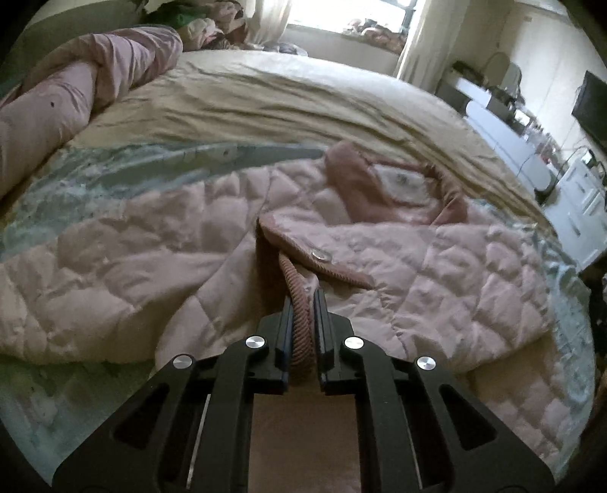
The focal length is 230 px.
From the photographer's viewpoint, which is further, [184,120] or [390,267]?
[184,120]

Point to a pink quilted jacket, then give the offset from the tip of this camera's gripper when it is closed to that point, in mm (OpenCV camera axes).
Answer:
(436,266), offset (124, -12, 61)

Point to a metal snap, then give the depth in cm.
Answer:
[320, 256], 17.9 cm

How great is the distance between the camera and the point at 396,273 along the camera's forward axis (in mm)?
181

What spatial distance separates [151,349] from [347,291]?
16.0 centimetres

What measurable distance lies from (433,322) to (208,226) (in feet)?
0.69

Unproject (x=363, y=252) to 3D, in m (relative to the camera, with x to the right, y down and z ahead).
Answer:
(0.051, 0.009, 0.195)

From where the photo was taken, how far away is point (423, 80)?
5.889ft

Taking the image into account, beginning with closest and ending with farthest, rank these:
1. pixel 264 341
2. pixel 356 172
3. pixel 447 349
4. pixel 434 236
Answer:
pixel 264 341
pixel 447 349
pixel 434 236
pixel 356 172

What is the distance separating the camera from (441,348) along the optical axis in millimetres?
135

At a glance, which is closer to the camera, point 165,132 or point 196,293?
point 196,293

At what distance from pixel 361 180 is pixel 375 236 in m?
0.10

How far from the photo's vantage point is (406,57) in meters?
1.62

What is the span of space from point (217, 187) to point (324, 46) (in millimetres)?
2465

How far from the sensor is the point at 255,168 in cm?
27.8

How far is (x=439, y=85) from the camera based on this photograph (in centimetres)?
184.0

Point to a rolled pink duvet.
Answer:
[76, 87]

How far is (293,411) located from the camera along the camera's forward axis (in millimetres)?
135

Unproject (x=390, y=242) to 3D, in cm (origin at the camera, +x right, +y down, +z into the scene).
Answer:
(8.1, 0.1, 20.6)

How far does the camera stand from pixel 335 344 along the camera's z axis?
0.08 m
